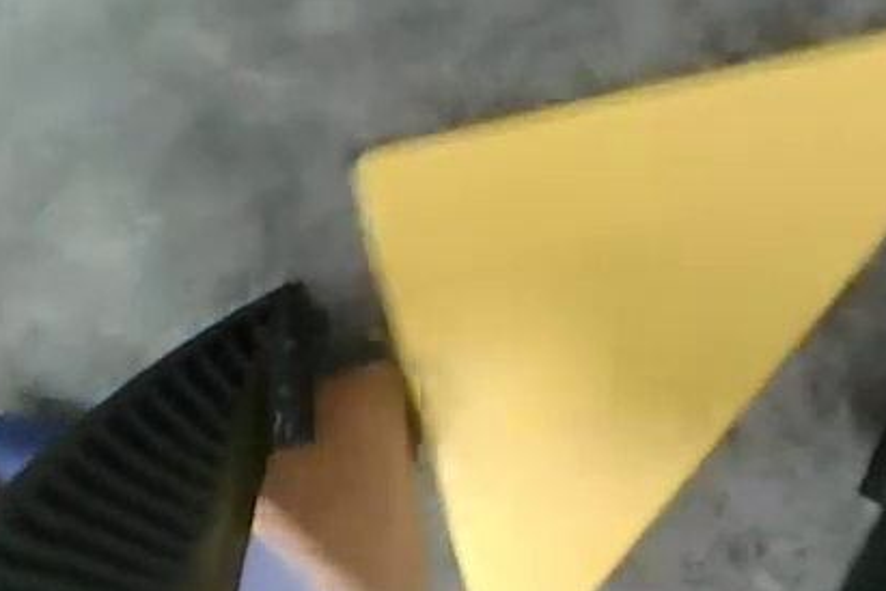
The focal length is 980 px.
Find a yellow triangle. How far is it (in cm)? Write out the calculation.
Location: (649, 277)
Endpoints: (499, 119), (786, 355)
Size in pixels = sqrt((786 - 499)**2 + (355 - 119)**2) = 372 px
True size ~ 4.2 cm
Depth = focal length * true size / size in pixels = 980 * 4.2 / 372 = 11.1 cm
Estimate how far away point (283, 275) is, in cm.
12.2
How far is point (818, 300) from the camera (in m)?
0.11
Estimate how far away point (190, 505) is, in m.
0.09
